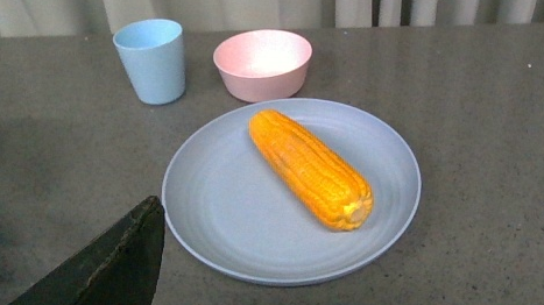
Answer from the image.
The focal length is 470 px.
Depth aside, aligning with the plate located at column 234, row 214 needs a move of 7.9 cm left and 21.4 cm down.
Centering the tool tip on the corn calls for a sideways translation of 0.4 cm left.
The forward distance from the fingertips along the tool axis to the plate is 22.2 cm.
